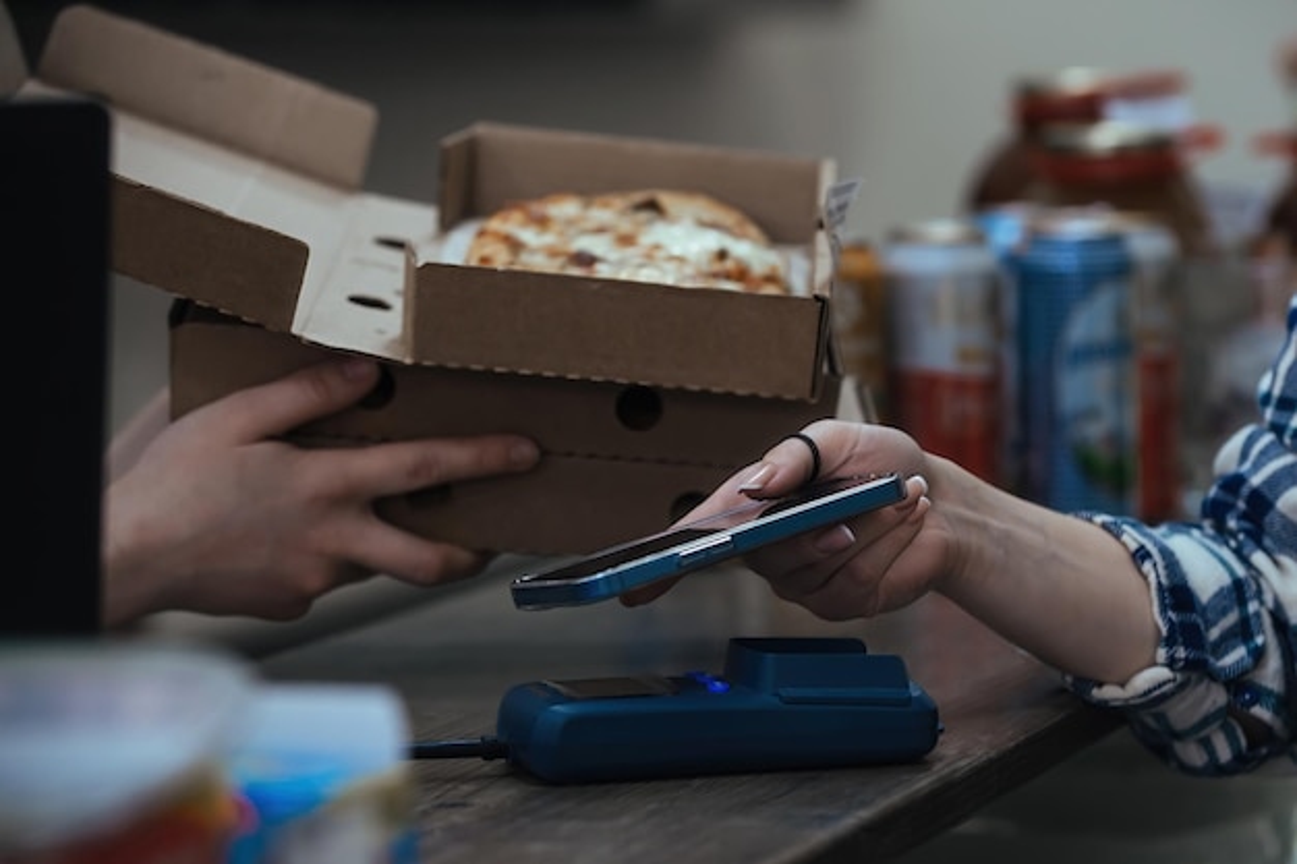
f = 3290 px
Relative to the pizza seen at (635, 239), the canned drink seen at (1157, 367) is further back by 37 cm.
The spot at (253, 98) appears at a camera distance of 156 cm.
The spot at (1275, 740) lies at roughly 135 cm from the camera.
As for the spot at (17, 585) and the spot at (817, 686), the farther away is the spot at (817, 686).
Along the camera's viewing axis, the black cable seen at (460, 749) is 120 cm out.
